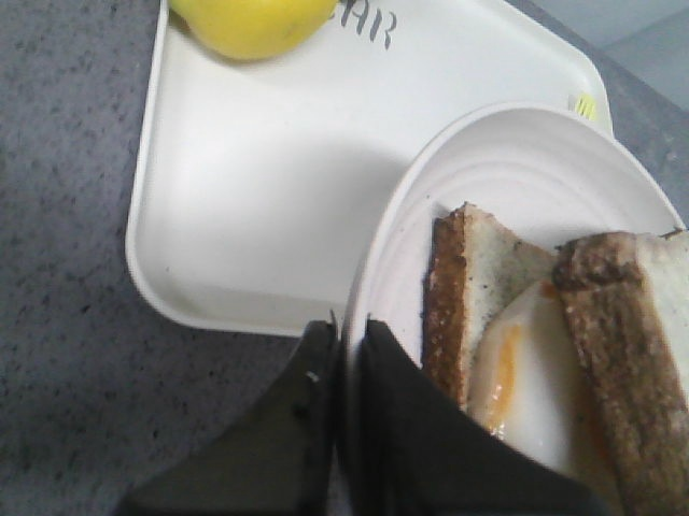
distance camera the white tray at (268, 194)
=> 0.254 metres
does the round white plate at (538, 172) sit closer to the lens than the spot at (381, 241) does
Answer yes or no.
=> no
How far away does the spot at (270, 191) sit from the point where this was shot?
=> 0.255 metres
Which one is deeper in the image, the spot at (262, 389) or the sandwich at (561, 343)?
=> the spot at (262, 389)
Would you say the spot at (437, 482) or the spot at (524, 401) is farther from the camera?
=> the spot at (524, 401)
